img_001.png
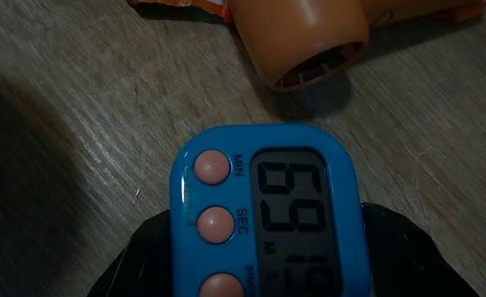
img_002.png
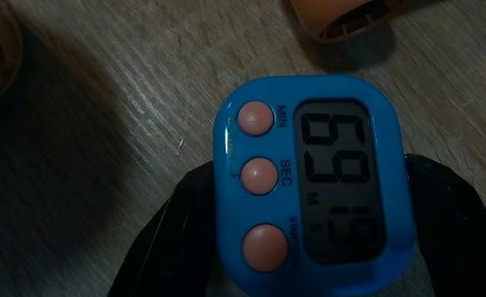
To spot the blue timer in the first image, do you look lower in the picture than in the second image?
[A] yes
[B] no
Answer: A
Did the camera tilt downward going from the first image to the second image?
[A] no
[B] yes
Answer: B
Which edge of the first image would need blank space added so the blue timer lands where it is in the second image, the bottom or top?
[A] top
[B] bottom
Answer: B
